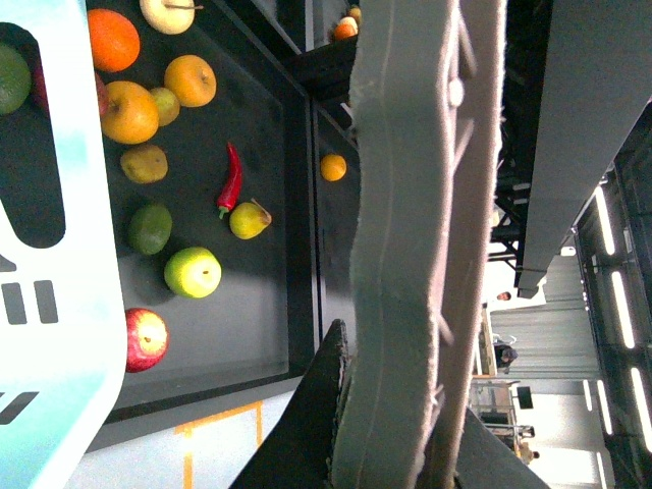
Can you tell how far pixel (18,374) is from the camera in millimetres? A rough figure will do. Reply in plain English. I'd say 213 millimetres.
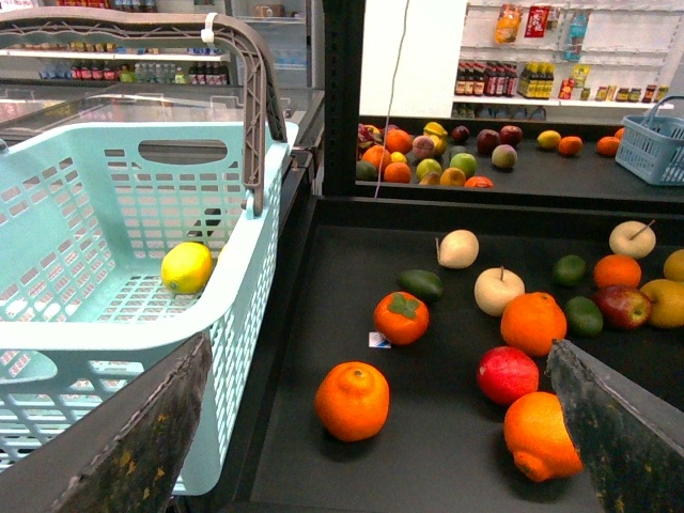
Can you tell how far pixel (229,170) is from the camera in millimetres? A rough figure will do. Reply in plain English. I'd say 511 millimetres.
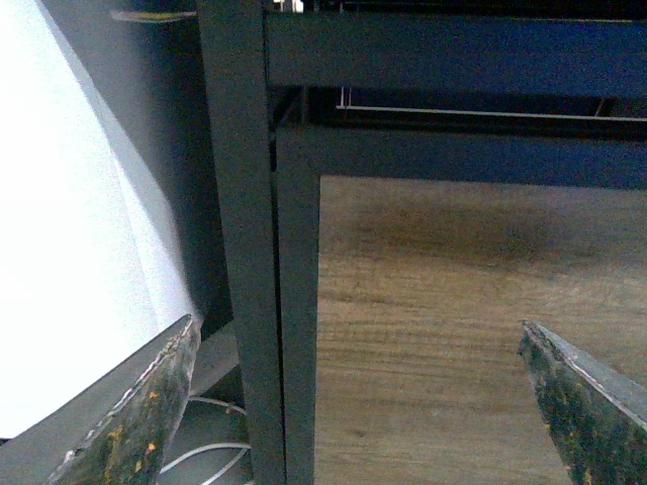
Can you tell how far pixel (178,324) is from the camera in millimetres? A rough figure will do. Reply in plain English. I'd say 92 millimetres.
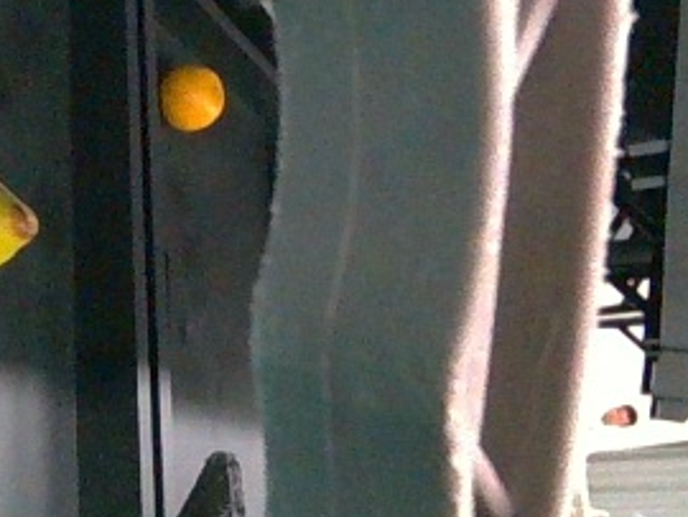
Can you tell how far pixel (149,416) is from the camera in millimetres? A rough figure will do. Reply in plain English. I'd say 912 millimetres.
